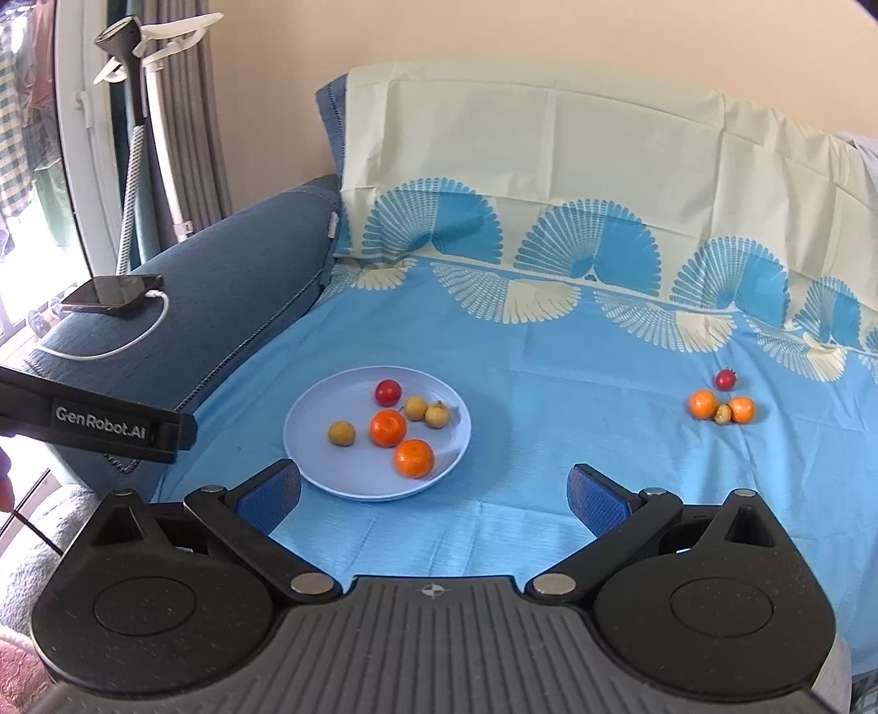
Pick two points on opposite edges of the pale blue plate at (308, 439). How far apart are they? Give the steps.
Physical span ≈ 19.4 cm
Opposite edges: (284, 445), (471, 422)
Span in the image = √((471 - 284)² + (445 - 422)²) = 188 px
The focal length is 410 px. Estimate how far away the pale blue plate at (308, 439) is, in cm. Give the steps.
Distance = focal length · physical span / span in the image = 410 · 19.4 / 188 = 42.3 cm
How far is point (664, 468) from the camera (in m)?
0.38
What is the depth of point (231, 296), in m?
0.49
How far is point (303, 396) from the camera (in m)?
0.44
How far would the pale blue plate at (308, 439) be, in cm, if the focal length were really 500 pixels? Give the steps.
Distance = focal length · physical span / span in the image = 500 · 19.4 / 188 = 51.6 cm
